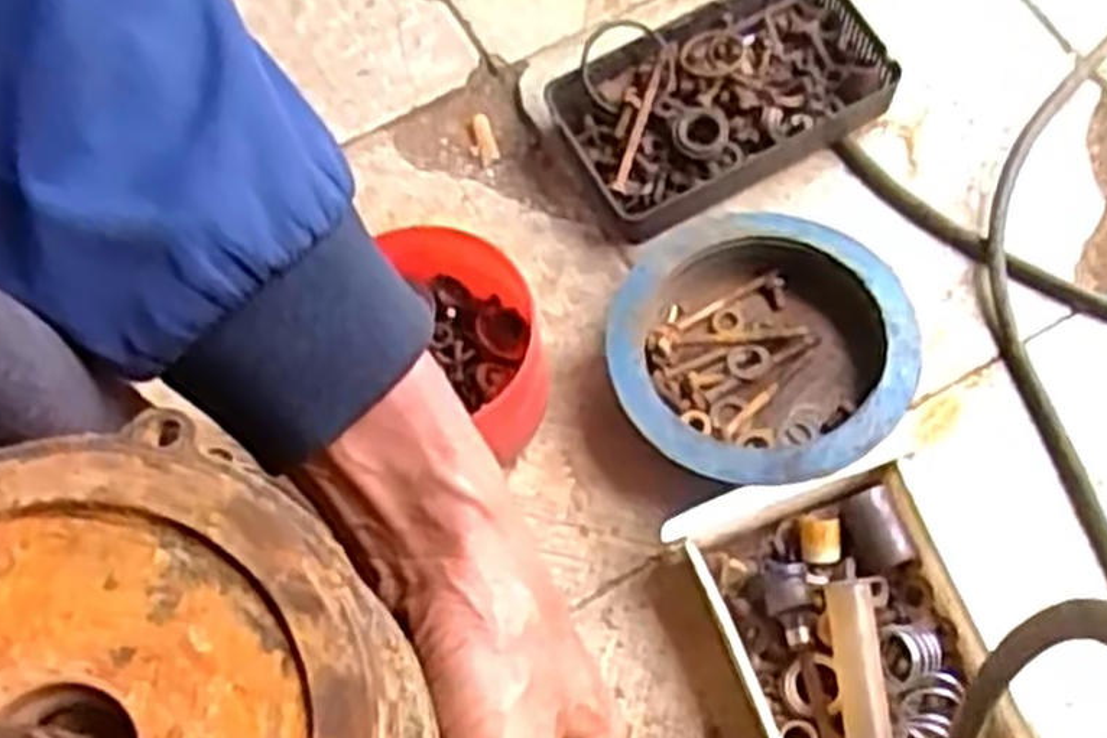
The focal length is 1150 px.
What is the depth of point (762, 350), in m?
0.569
